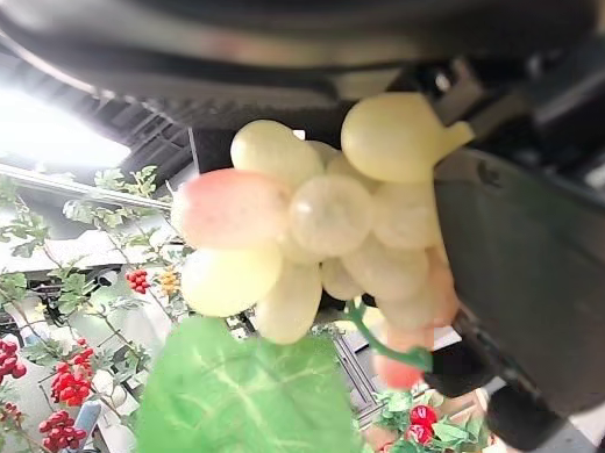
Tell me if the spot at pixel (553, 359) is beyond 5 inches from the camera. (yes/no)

No

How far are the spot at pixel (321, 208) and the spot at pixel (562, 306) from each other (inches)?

2.0 inches

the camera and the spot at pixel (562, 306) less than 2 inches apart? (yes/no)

No

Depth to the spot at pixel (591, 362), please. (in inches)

2.6 inches

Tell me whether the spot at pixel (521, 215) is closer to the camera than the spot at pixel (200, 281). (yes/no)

Yes

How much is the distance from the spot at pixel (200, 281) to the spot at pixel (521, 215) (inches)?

2.8 inches

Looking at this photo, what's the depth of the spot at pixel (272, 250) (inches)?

3.6 inches

